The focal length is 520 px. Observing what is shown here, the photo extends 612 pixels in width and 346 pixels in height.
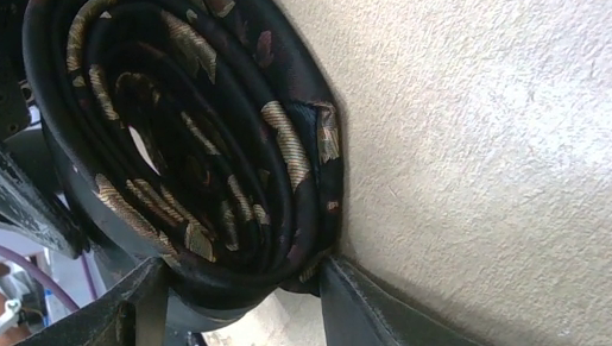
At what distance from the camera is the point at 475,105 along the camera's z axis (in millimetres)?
104

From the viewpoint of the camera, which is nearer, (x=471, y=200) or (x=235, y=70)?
(x=471, y=200)

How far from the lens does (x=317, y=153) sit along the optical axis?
141 mm

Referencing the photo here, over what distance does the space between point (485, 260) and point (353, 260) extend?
0.145ft

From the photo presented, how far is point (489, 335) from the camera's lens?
0.358 feet

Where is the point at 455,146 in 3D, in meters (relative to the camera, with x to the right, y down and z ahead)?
(0.030, -0.005, 0.109)

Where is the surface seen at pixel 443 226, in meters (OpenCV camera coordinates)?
(0.029, 0.012, 0.115)

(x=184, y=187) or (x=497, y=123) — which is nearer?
(x=497, y=123)

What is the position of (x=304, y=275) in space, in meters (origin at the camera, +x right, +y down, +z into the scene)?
(-0.001, 0.029, 0.145)

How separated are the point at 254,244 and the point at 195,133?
1.53 inches

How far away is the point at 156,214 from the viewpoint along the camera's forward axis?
131mm

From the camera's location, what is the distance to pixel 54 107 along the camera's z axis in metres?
0.128

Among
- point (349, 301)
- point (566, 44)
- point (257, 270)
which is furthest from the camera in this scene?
point (257, 270)

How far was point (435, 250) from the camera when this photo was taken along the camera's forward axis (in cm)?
11.8

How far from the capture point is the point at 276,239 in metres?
0.144

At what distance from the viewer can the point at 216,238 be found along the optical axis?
0.462 feet

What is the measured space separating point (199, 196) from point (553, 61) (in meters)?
0.099

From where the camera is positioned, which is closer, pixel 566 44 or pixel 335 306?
pixel 566 44

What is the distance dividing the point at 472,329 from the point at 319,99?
0.221ft

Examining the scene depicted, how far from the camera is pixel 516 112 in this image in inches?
3.81

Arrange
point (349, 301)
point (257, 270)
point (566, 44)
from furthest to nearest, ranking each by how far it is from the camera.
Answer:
1. point (257, 270)
2. point (349, 301)
3. point (566, 44)

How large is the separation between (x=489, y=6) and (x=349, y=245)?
0.071 meters
